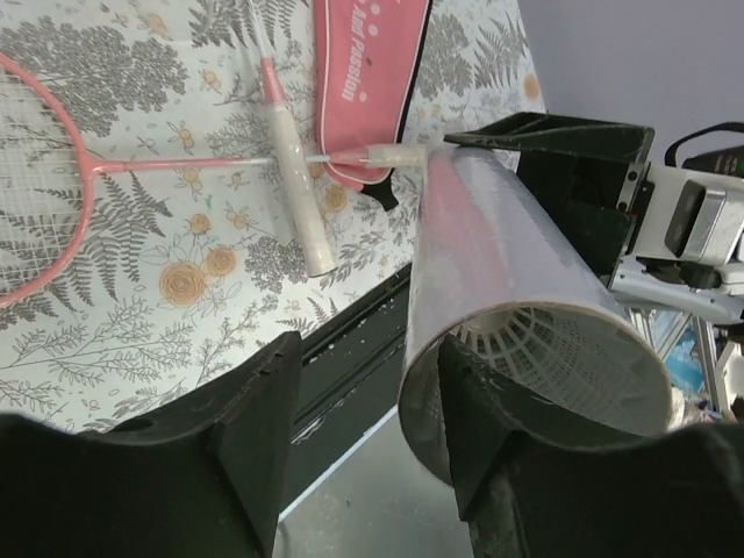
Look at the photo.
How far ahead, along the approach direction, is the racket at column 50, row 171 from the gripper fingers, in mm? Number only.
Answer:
207
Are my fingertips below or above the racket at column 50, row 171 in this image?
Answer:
below
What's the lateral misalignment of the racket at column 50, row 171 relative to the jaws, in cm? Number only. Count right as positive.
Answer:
-24.9
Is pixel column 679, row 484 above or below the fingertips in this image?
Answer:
below
